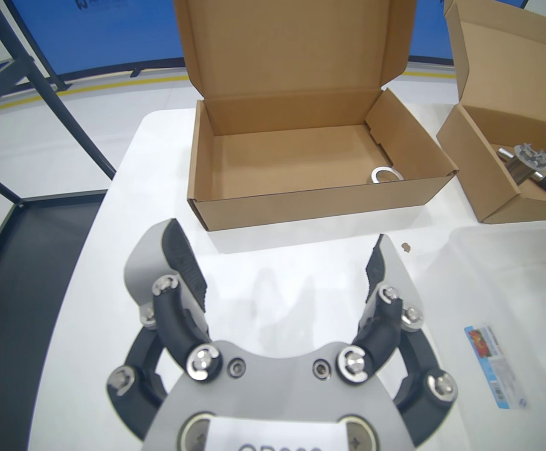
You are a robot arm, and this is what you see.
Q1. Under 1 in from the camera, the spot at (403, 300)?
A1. nope

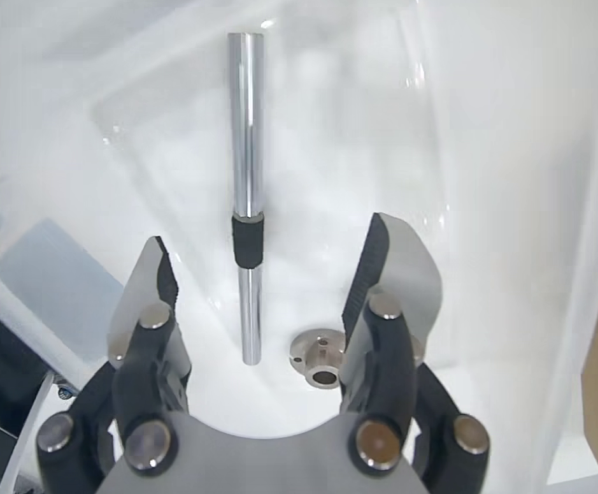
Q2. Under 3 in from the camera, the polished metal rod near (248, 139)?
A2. nope

